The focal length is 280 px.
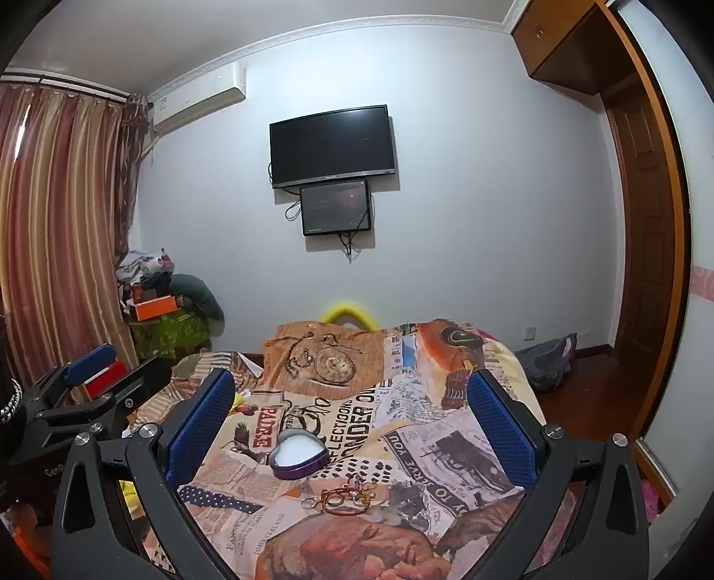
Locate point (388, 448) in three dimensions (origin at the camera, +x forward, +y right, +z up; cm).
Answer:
(38.8, 6.5, -24.4)

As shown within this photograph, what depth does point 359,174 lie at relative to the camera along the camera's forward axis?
144.6 centimetres

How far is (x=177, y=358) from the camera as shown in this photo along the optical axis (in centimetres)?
125.1

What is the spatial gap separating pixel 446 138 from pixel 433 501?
170.3 cm

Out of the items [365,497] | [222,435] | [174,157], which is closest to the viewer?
[365,497]

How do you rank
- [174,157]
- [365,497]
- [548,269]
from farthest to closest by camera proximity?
[174,157] → [548,269] → [365,497]

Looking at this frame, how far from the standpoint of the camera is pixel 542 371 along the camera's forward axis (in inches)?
50.35

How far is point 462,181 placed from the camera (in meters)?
1.42

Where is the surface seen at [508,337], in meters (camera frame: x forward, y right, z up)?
(1.580, 1.053, -0.278)

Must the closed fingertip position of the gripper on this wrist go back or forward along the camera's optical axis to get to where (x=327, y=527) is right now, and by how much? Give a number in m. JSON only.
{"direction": "forward", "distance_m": 0.112}

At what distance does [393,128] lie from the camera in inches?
55.77

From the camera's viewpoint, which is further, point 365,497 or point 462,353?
point 462,353

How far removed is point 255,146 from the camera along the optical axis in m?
1.57

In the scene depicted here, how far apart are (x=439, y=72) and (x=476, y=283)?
4.599 feet

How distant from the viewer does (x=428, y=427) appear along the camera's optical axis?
454 millimetres

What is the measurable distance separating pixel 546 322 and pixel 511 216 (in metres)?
0.76

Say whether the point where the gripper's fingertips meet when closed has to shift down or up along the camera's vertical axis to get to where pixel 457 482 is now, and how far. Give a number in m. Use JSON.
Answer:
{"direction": "down", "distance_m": 0.232}

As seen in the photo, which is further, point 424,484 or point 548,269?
point 548,269

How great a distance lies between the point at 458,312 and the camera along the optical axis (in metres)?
1.60

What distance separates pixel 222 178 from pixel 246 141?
306 mm

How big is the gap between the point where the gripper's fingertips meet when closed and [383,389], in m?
0.54

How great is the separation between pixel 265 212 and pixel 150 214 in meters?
1.13

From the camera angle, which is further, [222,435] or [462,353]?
[462,353]

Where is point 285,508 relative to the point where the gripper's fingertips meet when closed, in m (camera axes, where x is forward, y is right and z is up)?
(0.147, -0.083, -0.244)

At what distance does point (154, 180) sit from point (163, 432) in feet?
8.15

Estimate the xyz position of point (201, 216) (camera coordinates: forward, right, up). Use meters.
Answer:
(1.726, -1.046, 0.564)

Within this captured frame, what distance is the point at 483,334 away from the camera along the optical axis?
2.909ft
